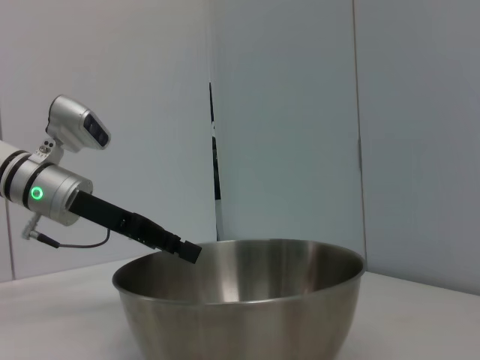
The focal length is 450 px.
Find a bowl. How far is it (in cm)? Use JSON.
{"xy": [253, 316], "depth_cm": 31.1}
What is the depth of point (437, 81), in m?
0.58
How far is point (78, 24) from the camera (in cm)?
81.0
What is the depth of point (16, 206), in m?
0.77
